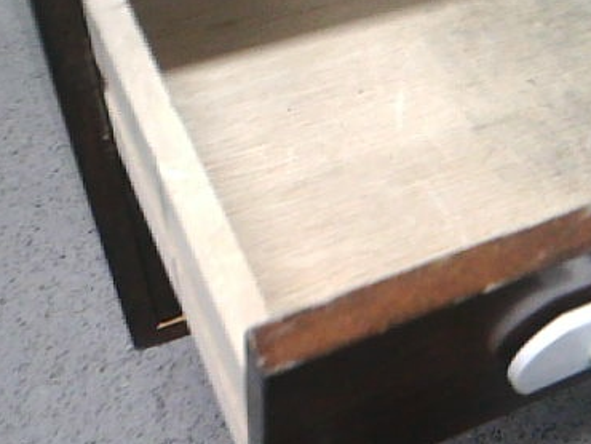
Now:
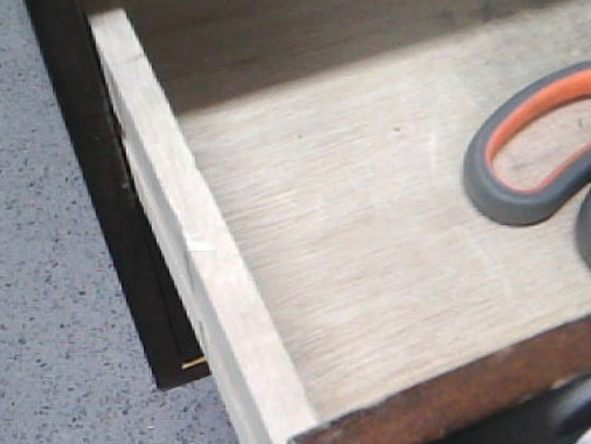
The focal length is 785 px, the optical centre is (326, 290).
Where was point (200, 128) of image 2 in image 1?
[180, 85]
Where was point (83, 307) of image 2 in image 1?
[63, 270]
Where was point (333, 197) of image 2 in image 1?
[303, 152]
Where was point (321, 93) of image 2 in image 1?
[295, 56]
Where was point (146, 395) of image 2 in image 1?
[122, 354]
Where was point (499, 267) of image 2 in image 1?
[457, 219]
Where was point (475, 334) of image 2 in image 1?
hidden
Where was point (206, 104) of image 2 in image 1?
[187, 63]
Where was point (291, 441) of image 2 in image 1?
[248, 333]
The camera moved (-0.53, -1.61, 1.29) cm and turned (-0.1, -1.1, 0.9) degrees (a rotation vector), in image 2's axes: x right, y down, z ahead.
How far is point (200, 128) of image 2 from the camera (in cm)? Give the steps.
Same point in image 1: (180, 85)
Lens distortion: small
Without the rotation = (180, 85) rotated by (0.1, 1.1, -0.9) degrees = (192, 86)
Shift in y = 86 - 128 = -42 px
Pixels from centre = 86 - 290 = -204 px
Depth = (focal length × move down - pixels from centre × move ahead) / shift = (785 × (-1.61) - (-204) × 1.29) / (-42) = (-1263.85 - (-263.16)) / (-42) = -1000.69 / (-42) = 23.8 cm
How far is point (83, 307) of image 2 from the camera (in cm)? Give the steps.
Same point in image 1: (63, 270)
Lens distortion: small
Without the rotation = (63, 270) rotated by (0.1, 1.1, -0.9) degrees = (79, 273)
Shift in y = 273 - 307 = -34 px
Pixels from centre = 273 - 290 = -17 px
Depth = (focal length × move down - pixels from centre × move ahead) / shift = (785 × (-1.61) - (-17) × 1.29) / (-34) = (-1263.85 - (-21.93)) / (-34) = -1241.92 / (-34) = 36.5 cm
